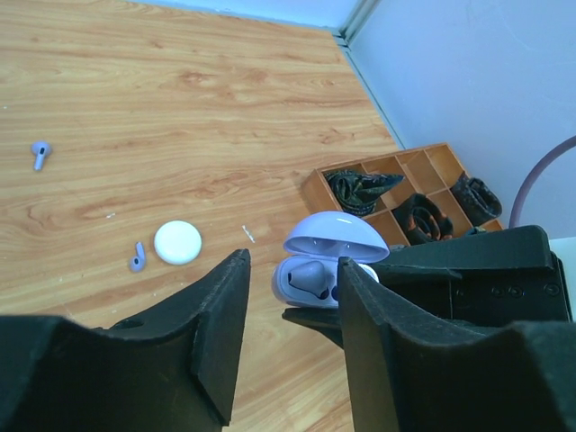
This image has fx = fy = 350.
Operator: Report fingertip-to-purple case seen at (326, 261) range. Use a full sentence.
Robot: Measured at the fingertips, my distance to the purple case seen at (326, 261) is 1.5 cm.
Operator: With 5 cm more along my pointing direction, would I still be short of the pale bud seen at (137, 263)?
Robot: yes
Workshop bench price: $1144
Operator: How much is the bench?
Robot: The bench is $1144.
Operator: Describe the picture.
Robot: A black gripper is at an open lavender case above a wooden surface, with small lavender pieces, a white disc and a divided box nearby.
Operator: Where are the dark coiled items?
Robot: In the compartments of the box
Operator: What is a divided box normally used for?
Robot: Keeping small items sorted
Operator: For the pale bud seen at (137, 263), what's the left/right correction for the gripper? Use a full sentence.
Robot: Seen from the wrist camera, the pale bud seen at (137, 263) is offset from the fingertips by 16.2 cm left.
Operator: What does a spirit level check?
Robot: It checks whether a surface is level or upright.
